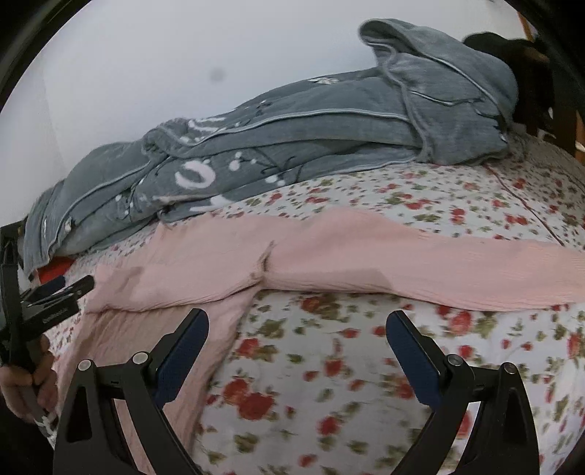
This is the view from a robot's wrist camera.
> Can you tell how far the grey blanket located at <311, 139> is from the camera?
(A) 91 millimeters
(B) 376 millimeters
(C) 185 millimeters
(B) 376 millimeters
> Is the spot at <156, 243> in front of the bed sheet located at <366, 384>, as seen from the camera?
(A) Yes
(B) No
(B) No
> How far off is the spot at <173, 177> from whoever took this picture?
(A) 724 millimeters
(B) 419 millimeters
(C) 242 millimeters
(B) 419 millimeters
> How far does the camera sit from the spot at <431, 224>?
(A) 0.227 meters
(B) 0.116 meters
(A) 0.227 meters
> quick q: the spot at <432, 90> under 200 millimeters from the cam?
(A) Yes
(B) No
(B) No
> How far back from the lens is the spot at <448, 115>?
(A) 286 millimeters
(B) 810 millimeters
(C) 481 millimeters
(A) 286 millimeters
